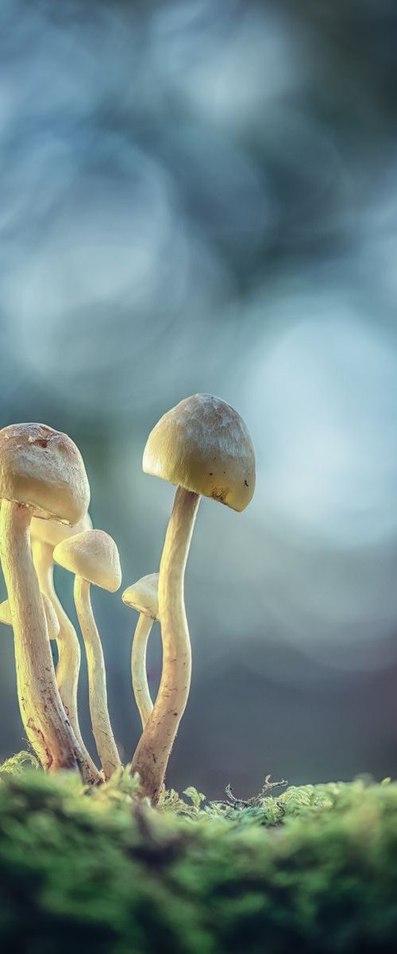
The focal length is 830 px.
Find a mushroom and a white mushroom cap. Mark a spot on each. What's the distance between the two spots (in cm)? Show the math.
Mushroom: at (197, 471), depth ≈ 13.8 cm
White mushroom cap: at (204, 450), depth ≈ 13.7 cm
Difference in the image plane ≈ 0.4 cm
Depth difference = 13.8 − 13.7 = 0.1 cm
Distance = √(difference in the image plane² + depth difference²) = √(0.4² + 0.1²) = 0.4 cm
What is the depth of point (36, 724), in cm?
13.8
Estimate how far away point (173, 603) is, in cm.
14.8
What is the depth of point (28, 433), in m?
0.14
